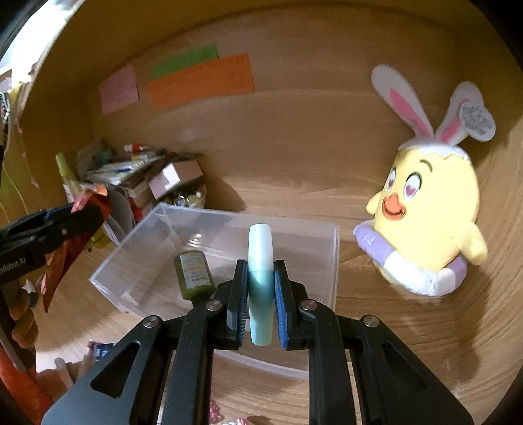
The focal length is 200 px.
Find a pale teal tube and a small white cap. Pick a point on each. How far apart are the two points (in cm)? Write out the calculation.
Pale teal tube: at (260, 288), depth ≈ 9.9 cm
Small white cap: at (260, 236), depth ≈ 12.2 cm
Difference in the image plane ≈ 2.5 cm
Depth difference = 12.2 − 9.9 = 2.3 cm
Straight-line distance = √(difference in the image plane² + depth difference²) = √(2.5² + 2.3²) = 3.4 cm
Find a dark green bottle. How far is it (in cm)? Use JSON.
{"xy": [195, 279], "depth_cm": 20.4}
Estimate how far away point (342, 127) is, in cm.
24.7
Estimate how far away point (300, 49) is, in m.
0.20
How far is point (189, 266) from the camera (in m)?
0.21
